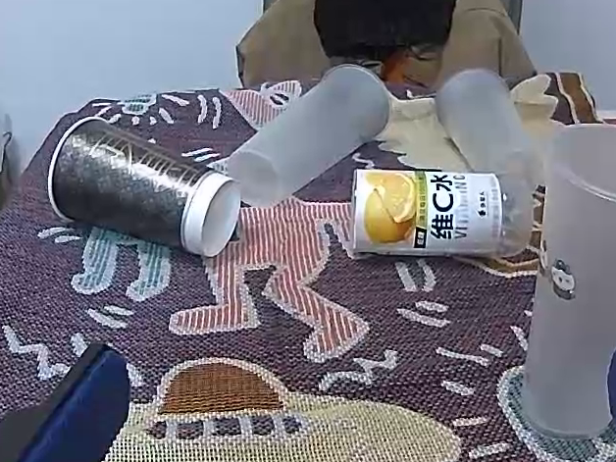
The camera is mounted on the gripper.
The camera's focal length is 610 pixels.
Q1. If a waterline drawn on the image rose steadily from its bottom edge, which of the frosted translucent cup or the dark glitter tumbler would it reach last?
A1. the dark glitter tumbler

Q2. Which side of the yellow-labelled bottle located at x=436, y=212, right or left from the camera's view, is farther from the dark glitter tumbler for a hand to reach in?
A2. right

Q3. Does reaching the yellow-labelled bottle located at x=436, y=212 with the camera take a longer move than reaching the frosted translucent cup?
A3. yes

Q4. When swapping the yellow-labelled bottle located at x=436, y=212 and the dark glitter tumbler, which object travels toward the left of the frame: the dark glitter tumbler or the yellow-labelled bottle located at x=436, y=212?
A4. the yellow-labelled bottle

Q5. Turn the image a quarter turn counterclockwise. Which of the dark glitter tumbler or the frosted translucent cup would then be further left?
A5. the dark glitter tumbler

